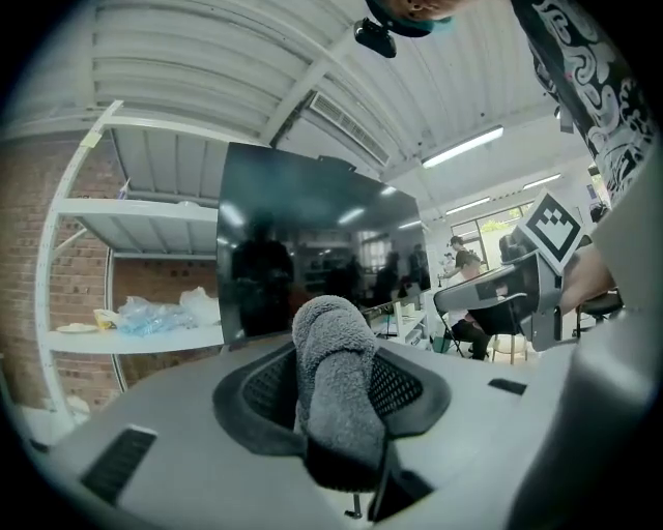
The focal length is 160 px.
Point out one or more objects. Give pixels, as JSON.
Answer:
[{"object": "cloth", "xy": [338, 388]}, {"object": "TV screen", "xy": [312, 247]}]

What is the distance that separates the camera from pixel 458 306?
0.470ft

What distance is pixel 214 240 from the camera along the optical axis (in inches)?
28.26
